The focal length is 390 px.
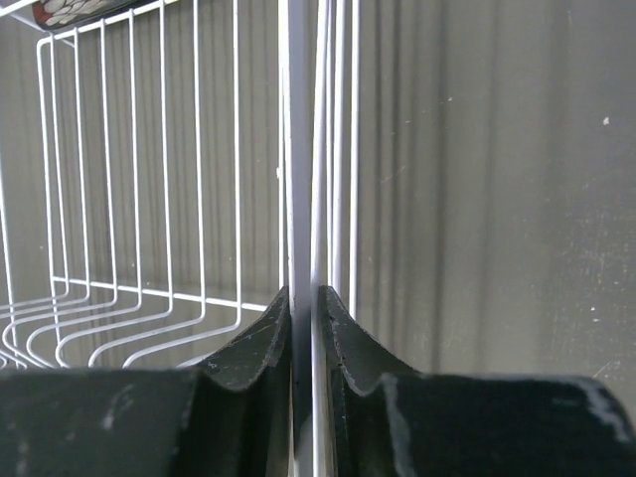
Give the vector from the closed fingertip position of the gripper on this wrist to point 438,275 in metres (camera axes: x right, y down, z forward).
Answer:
(0.066, -0.003, 0.051)

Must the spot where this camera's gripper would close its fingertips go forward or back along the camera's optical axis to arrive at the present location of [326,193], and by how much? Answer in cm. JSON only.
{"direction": "forward", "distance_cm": 7.1}

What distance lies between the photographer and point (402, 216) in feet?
0.674

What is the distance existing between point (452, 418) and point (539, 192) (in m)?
0.175

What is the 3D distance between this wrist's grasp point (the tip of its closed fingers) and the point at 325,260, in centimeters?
7.8

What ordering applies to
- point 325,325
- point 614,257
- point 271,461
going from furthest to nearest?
1. point 614,257
2. point 325,325
3. point 271,461

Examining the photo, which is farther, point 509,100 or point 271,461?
point 509,100

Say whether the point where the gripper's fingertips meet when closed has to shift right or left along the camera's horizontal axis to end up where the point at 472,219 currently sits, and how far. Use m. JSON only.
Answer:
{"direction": "right", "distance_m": 0.080}

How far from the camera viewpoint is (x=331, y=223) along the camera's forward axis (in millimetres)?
221

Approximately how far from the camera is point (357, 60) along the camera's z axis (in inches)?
8.14

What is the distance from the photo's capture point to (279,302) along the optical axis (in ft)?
0.402

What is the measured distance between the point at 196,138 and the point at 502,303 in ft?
0.691

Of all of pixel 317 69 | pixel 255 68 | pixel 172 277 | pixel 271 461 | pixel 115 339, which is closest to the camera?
pixel 271 461

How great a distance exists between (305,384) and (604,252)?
145 mm

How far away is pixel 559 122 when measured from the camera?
0.170 meters

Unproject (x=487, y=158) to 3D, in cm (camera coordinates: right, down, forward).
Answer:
(8.1, -4.0, 18.5)

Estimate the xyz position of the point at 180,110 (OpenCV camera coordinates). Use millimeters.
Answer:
(-94, -89, 264)

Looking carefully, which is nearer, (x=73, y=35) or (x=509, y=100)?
(x=509, y=100)

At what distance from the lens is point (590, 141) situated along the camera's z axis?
16.6 cm

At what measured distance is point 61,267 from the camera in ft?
1.125

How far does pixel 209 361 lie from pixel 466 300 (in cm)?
15.1

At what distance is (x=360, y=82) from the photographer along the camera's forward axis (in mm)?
208

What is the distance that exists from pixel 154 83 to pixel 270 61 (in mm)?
97

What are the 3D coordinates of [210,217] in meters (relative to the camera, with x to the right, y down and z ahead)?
(-0.073, -0.017, 0.262)

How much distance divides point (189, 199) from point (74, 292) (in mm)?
161

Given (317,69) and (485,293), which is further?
(317,69)

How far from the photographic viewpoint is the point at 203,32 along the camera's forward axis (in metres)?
0.249
